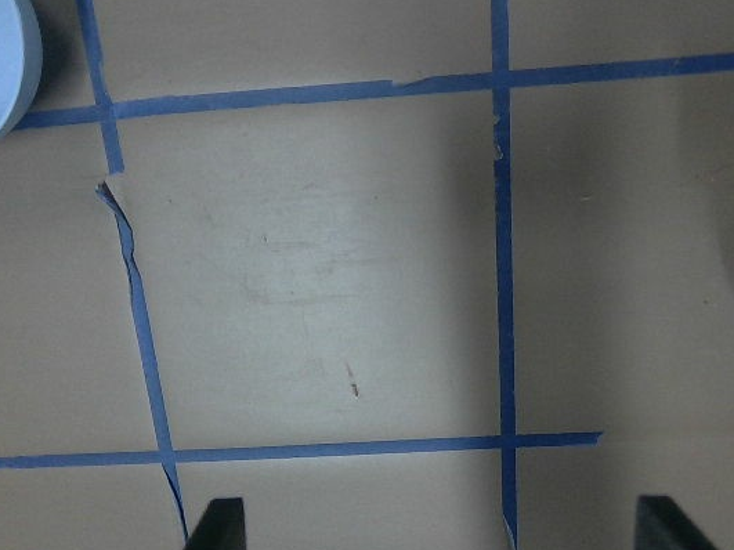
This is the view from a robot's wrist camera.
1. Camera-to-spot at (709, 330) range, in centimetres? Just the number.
41.0
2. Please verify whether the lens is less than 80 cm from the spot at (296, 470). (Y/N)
Y
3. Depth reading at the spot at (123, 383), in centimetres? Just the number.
45.0
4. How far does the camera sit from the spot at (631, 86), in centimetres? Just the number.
37.6
